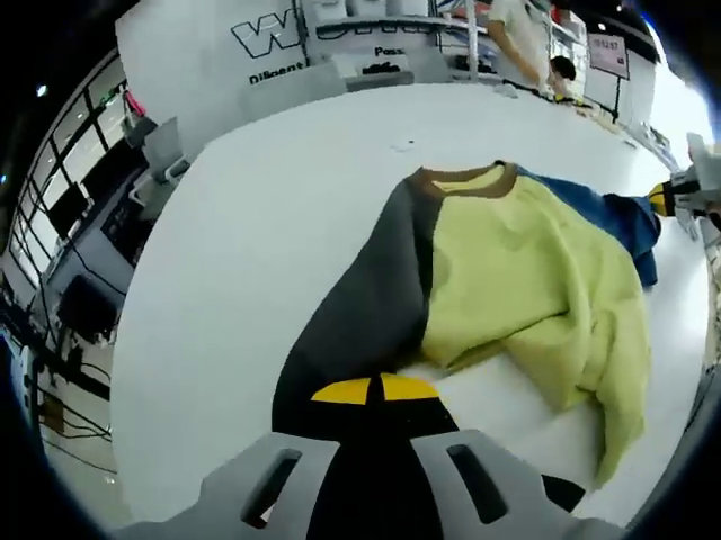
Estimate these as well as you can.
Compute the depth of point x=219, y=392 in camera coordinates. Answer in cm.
13.7 centimetres
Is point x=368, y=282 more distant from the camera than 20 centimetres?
no
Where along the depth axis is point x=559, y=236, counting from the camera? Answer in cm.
14.4 centimetres
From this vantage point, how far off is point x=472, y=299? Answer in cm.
15.4 centimetres
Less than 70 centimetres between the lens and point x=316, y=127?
yes
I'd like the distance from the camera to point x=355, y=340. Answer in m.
0.111 metres
